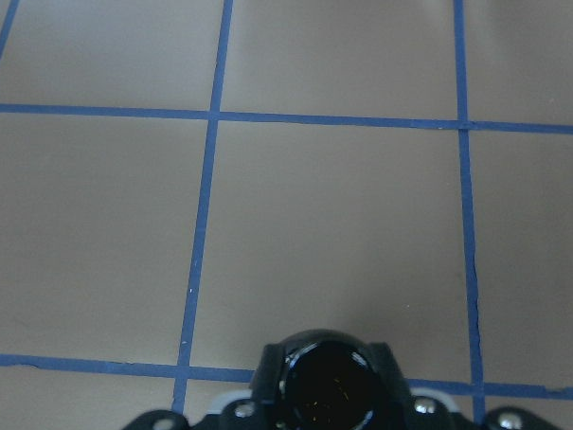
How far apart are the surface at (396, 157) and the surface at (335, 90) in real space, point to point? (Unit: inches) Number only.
3.6
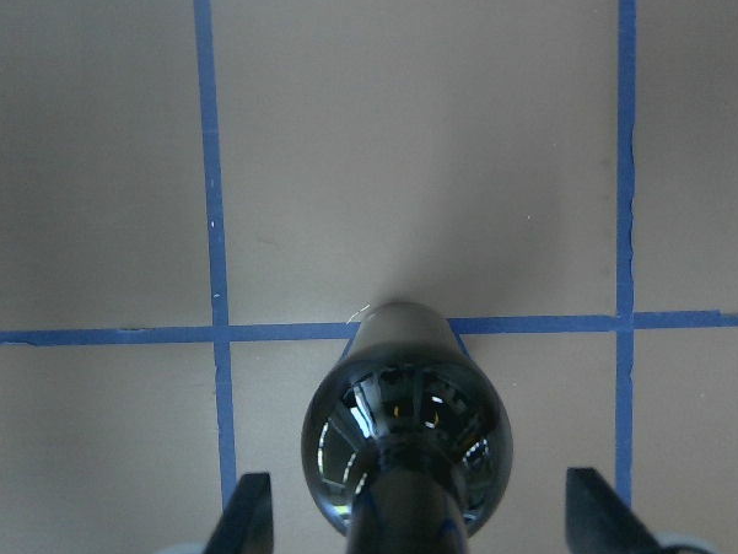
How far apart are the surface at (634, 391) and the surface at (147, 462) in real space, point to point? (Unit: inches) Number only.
11.9
